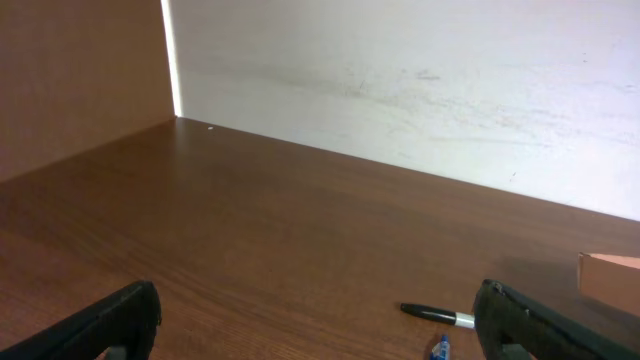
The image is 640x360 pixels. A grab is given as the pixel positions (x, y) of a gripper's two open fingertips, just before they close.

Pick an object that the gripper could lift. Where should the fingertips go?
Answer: [[433, 304], [434, 330]]

